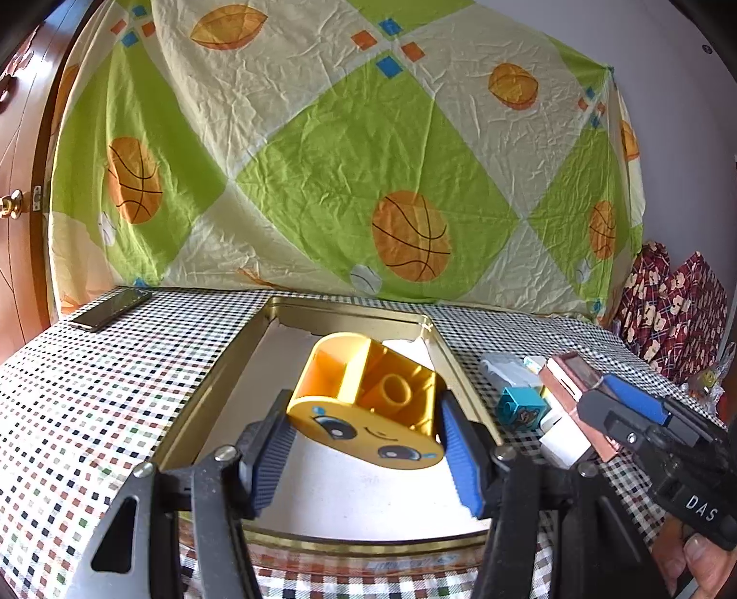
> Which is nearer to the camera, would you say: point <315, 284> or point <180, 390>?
Point <180, 390> is closer.
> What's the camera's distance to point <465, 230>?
Roughly 20.5 inches.
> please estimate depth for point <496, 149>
Around 18.9 inches.
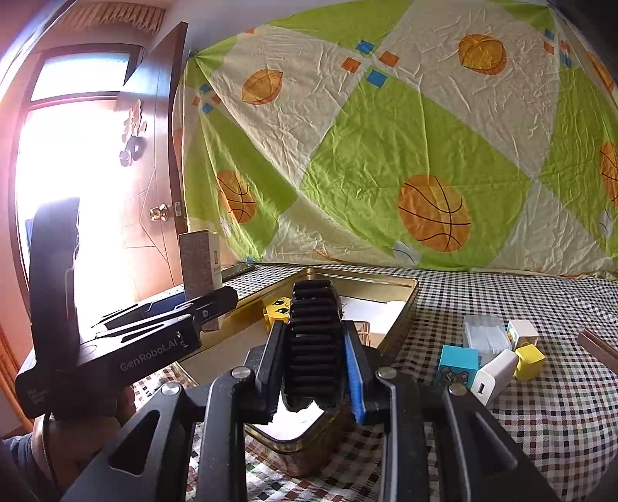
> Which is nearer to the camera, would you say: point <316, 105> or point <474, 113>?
Point <474, 113> is closer.
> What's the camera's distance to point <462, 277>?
Roughly 16.6 inches.
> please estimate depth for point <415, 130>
Around 15.2 inches.
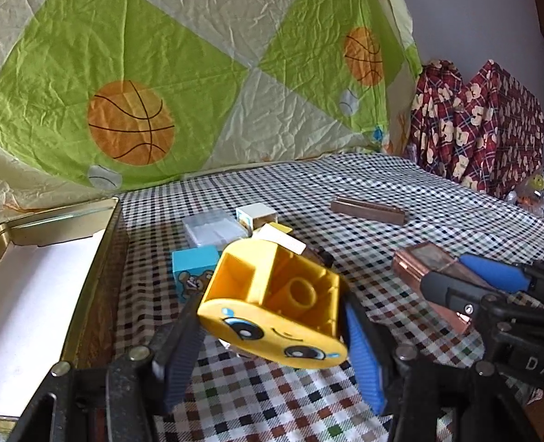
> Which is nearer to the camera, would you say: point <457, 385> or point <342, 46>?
Point <457, 385> is closer.
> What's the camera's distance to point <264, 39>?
Roughly 18.7 inches.
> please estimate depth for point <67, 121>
Around 14.2 inches.
